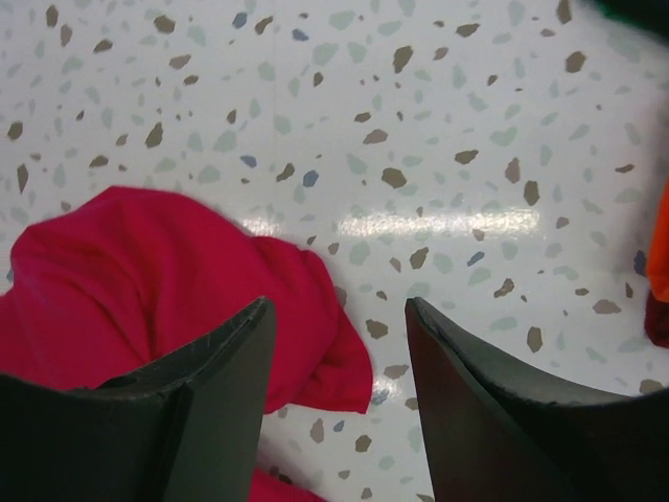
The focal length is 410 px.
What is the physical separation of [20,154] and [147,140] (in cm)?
12.8

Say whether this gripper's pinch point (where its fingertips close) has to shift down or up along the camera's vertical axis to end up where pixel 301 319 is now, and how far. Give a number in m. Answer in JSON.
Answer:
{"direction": "down", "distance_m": 0.028}

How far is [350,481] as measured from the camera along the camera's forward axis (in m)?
0.345

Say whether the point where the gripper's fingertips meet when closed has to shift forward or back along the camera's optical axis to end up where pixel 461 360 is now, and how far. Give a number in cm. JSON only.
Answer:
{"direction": "back", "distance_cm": 6.2}

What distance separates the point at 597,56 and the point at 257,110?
0.939 feet

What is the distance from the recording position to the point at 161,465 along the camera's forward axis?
0.199 feet

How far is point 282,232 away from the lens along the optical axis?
35.6 cm

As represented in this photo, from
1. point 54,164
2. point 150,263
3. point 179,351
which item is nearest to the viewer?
point 179,351

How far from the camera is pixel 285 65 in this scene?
14.12 inches

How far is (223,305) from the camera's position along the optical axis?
0.324 metres

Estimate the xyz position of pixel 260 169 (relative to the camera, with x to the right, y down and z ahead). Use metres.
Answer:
(-0.072, -0.076, 0.359)

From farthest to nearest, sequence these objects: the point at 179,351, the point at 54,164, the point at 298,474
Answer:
the point at 54,164 → the point at 298,474 → the point at 179,351

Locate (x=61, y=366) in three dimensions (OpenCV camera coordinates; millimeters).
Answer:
(-219, 85, 315)

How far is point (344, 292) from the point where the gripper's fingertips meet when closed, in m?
0.201

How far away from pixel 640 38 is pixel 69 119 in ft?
1.640

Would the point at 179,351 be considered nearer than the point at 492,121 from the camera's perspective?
Yes

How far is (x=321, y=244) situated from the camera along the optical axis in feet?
1.156

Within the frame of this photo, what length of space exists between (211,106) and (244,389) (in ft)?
1.063

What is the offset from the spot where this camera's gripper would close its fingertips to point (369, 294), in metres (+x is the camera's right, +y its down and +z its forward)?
(0.024, 0.013, 0.198)

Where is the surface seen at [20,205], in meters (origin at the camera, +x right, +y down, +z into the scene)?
(-0.304, -0.049, 0.382)

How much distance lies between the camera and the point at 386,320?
13.60 inches

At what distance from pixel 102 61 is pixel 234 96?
133 mm

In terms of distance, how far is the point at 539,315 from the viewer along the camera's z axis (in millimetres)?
333

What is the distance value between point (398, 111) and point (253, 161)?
0.434ft

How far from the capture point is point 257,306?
0.133m

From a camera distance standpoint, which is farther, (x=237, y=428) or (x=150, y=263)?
(x=150, y=263)

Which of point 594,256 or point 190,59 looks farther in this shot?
point 190,59
